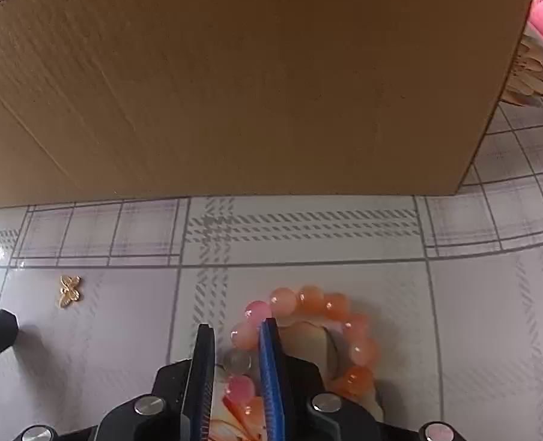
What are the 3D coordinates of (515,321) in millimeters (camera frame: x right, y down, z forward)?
(94, 36, 114)

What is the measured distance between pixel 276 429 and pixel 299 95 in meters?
0.093

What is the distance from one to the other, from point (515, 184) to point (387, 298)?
0.084m

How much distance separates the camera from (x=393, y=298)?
0.430 ft

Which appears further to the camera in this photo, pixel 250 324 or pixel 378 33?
pixel 250 324

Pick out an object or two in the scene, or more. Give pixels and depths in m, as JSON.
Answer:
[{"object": "small gold butterfly charm", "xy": [69, 291], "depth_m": 0.146}, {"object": "large open cardboard box", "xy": [208, 89], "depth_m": 0.108}, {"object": "flowered tablecloth", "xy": [538, 359], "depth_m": 0.104}]

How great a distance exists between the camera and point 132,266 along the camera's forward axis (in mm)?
150

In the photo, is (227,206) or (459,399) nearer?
(459,399)

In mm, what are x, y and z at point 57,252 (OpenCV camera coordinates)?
(-104, 14, 158)

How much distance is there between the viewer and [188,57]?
9.7cm

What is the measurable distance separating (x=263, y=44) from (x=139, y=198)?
102 millimetres

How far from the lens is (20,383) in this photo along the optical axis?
0.405ft

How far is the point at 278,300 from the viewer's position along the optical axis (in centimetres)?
12.8

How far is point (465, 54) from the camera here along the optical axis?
0.089 meters

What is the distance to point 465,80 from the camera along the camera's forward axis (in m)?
0.097

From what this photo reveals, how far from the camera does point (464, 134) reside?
4.63 inches

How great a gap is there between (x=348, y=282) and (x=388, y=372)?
1.47 inches

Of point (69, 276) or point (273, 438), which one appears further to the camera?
point (69, 276)
